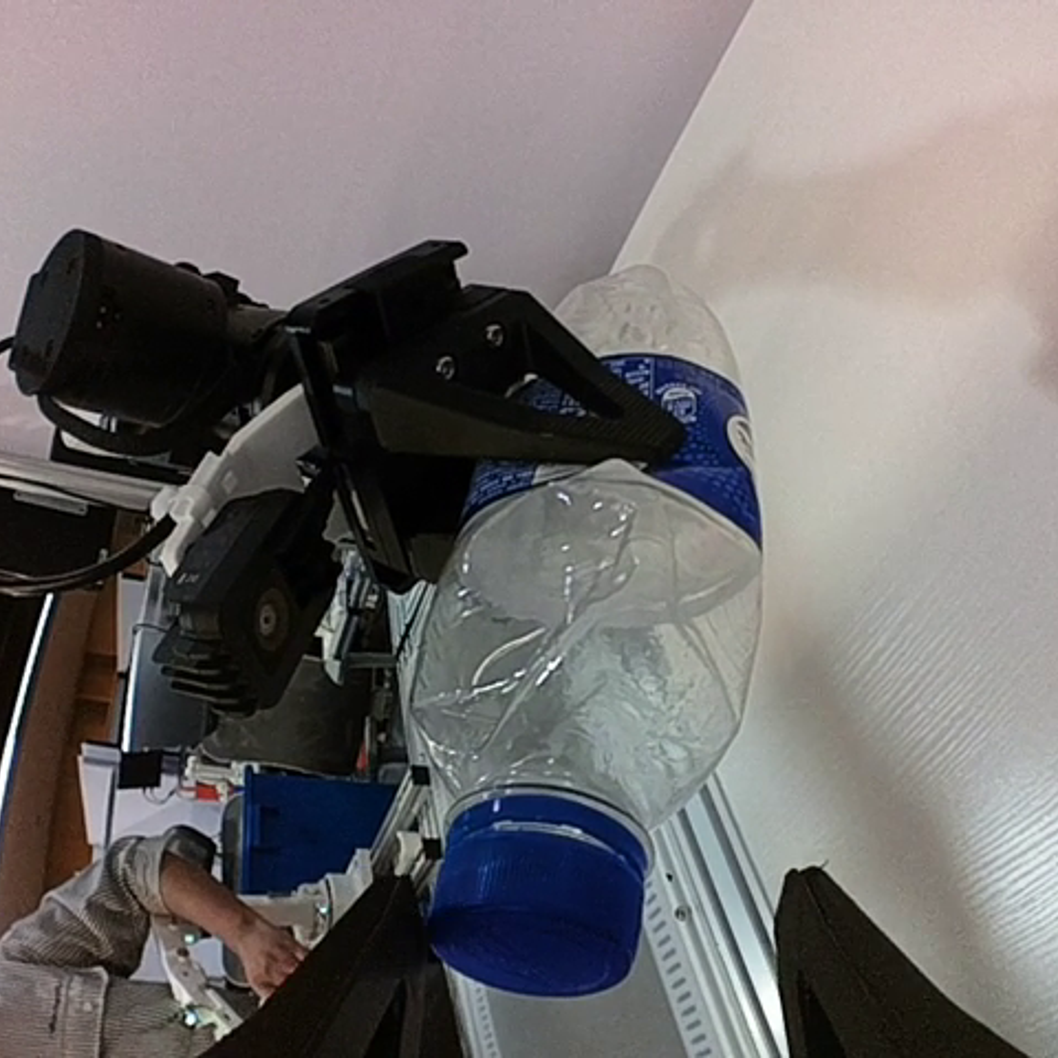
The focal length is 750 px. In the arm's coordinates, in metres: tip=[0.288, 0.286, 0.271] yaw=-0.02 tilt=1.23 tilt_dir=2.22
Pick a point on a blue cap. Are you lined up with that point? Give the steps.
Blue cap: at (538, 891)
Where the gripper would land if it went straight down: (598, 914)
Offset right in the picture ≈ -0.001 m
Offset up in the picture ≈ 0.003 m
Picture right, in the arm's axes = (cos(yaw), sin(yaw)) = (cos(-0.02), sin(-0.02)) = (1.000, -0.020)
Picture up, in the arm's axes = (-sin(yaw), cos(yaw)) = (0.020, 1.000)
Move = offset right · picture right + offset up · picture up = -0.001 · (1.000, -0.020) + 0.003 · (0.020, 1.000) = (-0.001, 0.003) m
Target = tip + move = (0.288, 0.286) + (-0.001, 0.003) = (0.287, 0.289) m
Distance to move = √((-0.001)² + 0.003²) = 0.003 m
Lined up (within 0.02 m)? 0.003 < 0.02, so yes
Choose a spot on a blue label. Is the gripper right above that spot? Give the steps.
Blue label: at (710, 468)
Where the gripper would land if it went straight down: (598, 914)
Offset right in the picture ≈ -0.035 m (measured in the arm's xy plane; from this camera angle, the point appears right of the landing spot)
Offset up in the picture ≈ 0.095 m
Picture right, in the arm's axes = (cos(yaw), sin(yaw)) = (cos(-0.02), sin(-0.02)) = (1.000, -0.020)
Picture up, in the arm's axes = (-sin(yaw), cos(yaw)) = (0.020, 1.000)
Move = offset right · picture right + offset up · picture up = -0.035 · (1.000, -0.020) + 0.095 · (0.020, 1.000) = (-0.033, 0.096) m
Target = tip + move = (0.288, 0.286) + (-0.033, 0.096) = (0.255, 0.382) m
Distance to move = √((-0.033)² + 0.096²) = 0.102 m
Lined up (within 0.02 m)? 0.102 ≥ 0.02, so no
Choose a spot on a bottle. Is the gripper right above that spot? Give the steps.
Bottle: at (589, 640)
Where the gripper would land if it went straight down: (598, 914)
Offset right in the picture ≈ -0.021 m
Offset up in the picture ≈ 0.045 m
Picture right, in the arm's axes = (cos(yaw), sin(yaw)) = (cos(-0.02), sin(-0.02)) = (1.000, -0.020)
Picture up, in the arm's axes = (-sin(yaw), cos(yaw)) = (0.020, 1.000)
Move = offset right · picture right + offset up · picture up = -0.021 · (1.000, -0.020) + 0.045 · (0.020, 1.000) = (-0.020, 0.045) m
Target = tip + move = (0.288, 0.286) + (-0.020, 0.045) = (0.268, 0.331) m
Distance to move = √((-0.020)² + 0.045²) = 0.049 m
Lined up (within 0.02 m)? 0.049 ≥ 0.02, so no
